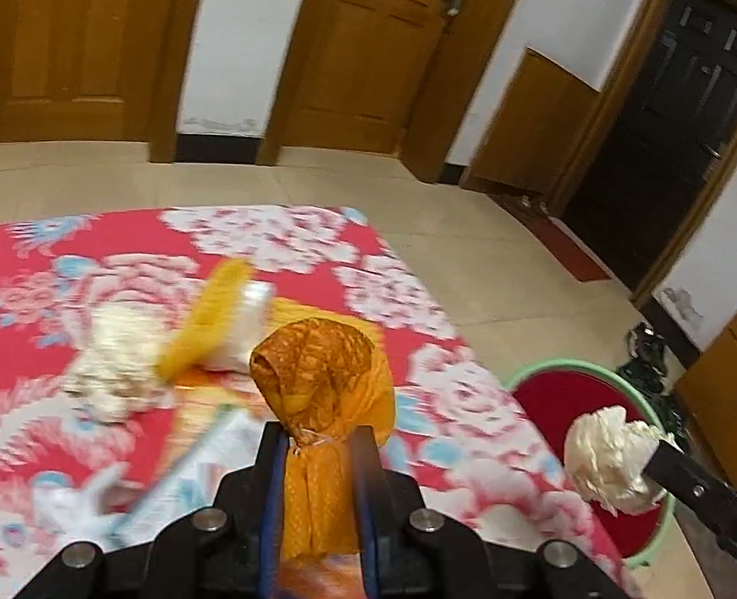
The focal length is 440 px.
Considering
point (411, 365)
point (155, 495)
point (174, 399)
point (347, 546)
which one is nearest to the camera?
point (347, 546)

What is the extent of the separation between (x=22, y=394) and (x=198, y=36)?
150.1 centimetres

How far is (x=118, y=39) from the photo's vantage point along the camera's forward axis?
4.147 feet

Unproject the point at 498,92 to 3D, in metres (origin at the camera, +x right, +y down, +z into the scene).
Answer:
(0.686, -1.065, 2.006)

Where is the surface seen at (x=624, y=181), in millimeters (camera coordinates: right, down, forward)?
(1588, -739, 2290)

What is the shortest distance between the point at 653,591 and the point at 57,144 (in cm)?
261.0

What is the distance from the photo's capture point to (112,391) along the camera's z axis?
20.1 centimetres

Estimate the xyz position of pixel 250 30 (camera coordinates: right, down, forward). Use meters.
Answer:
(-0.399, -0.985, 1.329)

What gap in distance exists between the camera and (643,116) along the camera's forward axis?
2.112 m

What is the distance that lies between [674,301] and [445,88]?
1.657 meters

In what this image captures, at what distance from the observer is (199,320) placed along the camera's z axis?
0.216 m

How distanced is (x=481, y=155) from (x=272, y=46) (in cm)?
128.5

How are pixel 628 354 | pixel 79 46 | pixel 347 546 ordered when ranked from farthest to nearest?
pixel 628 354, pixel 79 46, pixel 347 546

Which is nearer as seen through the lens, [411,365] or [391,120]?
[411,365]

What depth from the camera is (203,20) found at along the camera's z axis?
1.219m

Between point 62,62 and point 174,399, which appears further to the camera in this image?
point 62,62

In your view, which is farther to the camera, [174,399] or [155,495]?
[174,399]

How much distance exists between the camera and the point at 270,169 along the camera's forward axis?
1754 millimetres

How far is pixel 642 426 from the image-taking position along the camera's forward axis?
0.185 m

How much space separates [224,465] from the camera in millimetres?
171

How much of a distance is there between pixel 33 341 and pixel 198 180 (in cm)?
142.9

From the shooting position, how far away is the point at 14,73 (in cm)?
112.7

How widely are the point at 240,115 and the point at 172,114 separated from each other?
27.5cm
